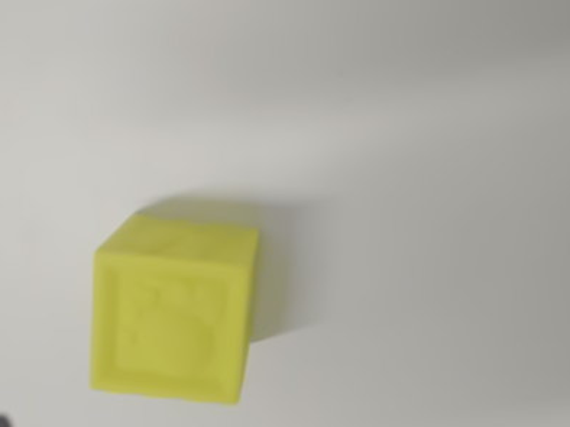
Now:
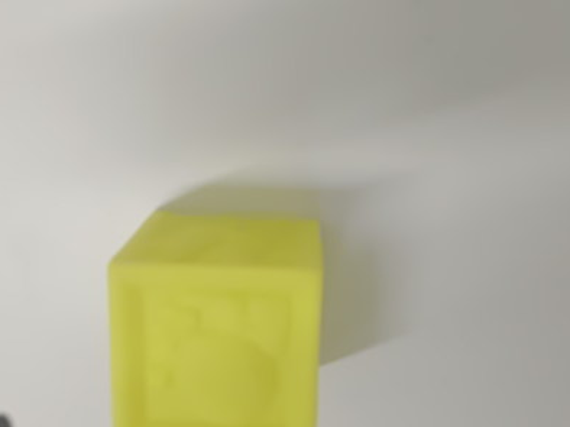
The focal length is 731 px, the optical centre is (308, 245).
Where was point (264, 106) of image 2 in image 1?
[222, 139]
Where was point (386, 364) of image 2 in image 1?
[307, 343]
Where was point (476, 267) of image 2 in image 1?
[379, 273]
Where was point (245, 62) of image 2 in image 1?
[210, 105]
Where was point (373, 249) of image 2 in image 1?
[301, 254]
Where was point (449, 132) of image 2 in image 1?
[362, 169]
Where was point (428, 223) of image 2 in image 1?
[344, 237]
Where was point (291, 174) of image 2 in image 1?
[240, 192]
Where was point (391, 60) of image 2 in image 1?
[320, 112]
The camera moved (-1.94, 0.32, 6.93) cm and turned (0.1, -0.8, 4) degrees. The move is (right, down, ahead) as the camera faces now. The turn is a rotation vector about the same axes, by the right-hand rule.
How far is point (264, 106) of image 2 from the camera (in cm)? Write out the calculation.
Match in image 1: (222, 139)
Lens distortion: small
Without the rotation = (222, 139) rotated by (-0.1, 0.8, -4) degrees = (225, 146)
Shift in y = 146 - 106 = 40 px
Pixels from centre = 146 - 245 = -99 px
Depth = (focal length * move down - pixels from centre * move ahead) / shift = (731 * 0.32 - (-99) * 6.93) / 40 = (233.92 - (-686.07)) / 40 = 919.99 / 40 = 23.0 cm
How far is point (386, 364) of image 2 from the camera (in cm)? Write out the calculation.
Match in image 1: (307, 343)
Lens distortion: small
Without the rotation = (307, 343) rotated by (-0.1, 0.8, -4) degrees = (324, 344)
Shift in x = 324 - 386 = -62 px
Pixels from centre = 324 - 308 = 16 px
Depth = (focal length * move right - pixels from centre * move ahead) / shift = (731 * (-1.94) - 16 * 6.93) / (-62) = (-1418.14 - 110.88) / (-62) = -1529.02 / (-62) = 24.7 cm
